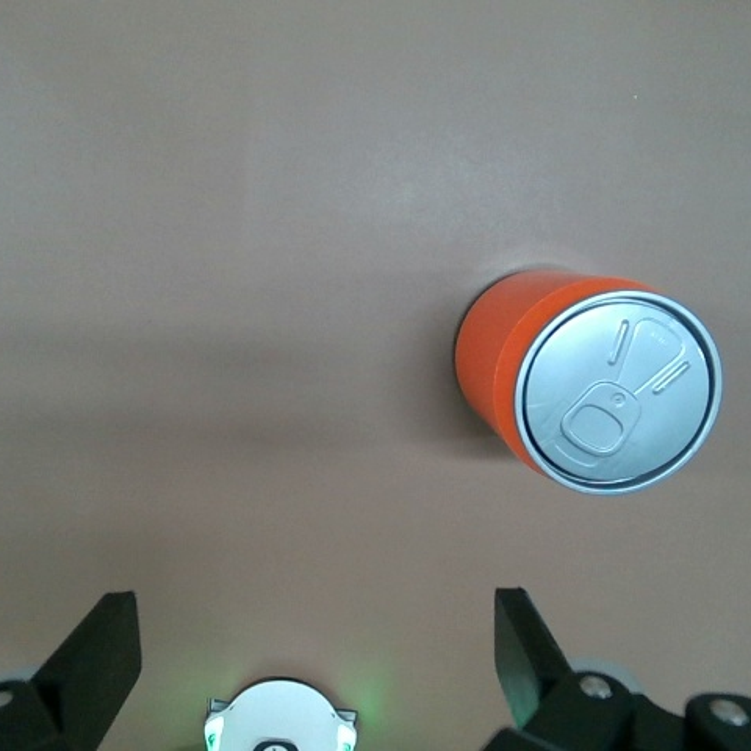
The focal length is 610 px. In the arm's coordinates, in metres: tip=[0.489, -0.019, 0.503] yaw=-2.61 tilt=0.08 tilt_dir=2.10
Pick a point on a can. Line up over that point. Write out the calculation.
Can: at (592, 371)
Where the gripper would land: (342, 342)
Offset right in the picture ~ 0.196 m
Offset up in the picture ~ 0.001 m
Picture right, in the arm's axes = (cos(yaw), sin(yaw)) = (cos(-2.61), sin(-2.61)) = (-0.862, -0.507)
Picture up, in the arm's axes = (-sin(yaw), cos(yaw)) = (0.507, -0.862)
Move = offset right * picture right + offset up * picture up = 0.196 * (-0.862, -0.507) + 0.001 * (0.507, -0.862) = (-0.168, -0.100) m
Goal = tip + move = (0.489, -0.019) + (-0.168, -0.100) = (0.321, -0.119) m
Length of the move = sqrt((-0.168)**2 + (-0.100)**2) = 0.196 m
Already lined up (within 0.02 m)? 0.196 >= 0.02, so no
